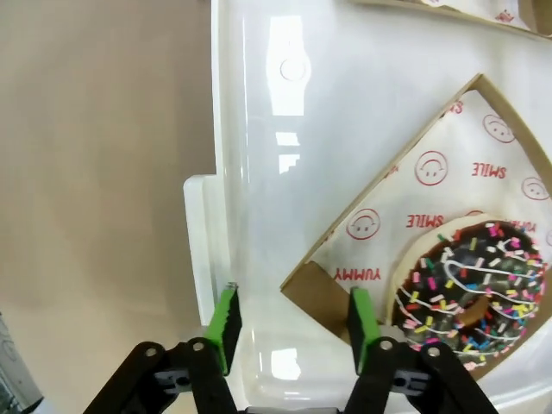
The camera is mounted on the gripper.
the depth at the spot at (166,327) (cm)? Approximately 20cm
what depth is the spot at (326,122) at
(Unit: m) Approximately 0.15m
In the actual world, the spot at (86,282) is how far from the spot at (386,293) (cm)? Approximately 20cm
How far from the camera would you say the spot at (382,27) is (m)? Approximately 0.13m
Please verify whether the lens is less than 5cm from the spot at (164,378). No
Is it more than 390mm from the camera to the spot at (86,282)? No
